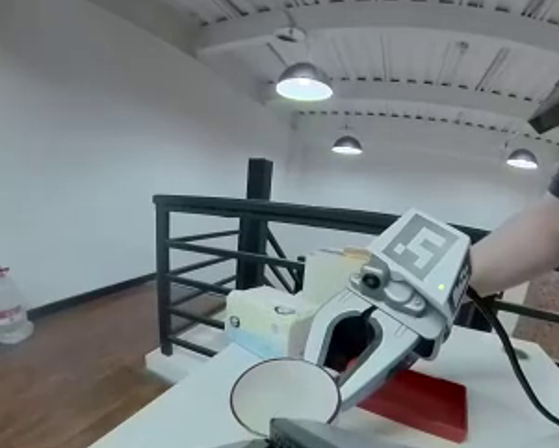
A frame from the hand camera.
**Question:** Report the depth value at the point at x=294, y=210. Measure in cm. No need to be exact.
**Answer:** around 131 centimeters

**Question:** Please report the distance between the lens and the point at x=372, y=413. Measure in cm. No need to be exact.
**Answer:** around 29 centimeters

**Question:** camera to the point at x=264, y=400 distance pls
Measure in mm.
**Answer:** around 179 millimeters

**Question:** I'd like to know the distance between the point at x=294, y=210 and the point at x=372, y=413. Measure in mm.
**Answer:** around 1063 millimeters

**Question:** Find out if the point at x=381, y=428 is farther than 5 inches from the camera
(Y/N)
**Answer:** Y

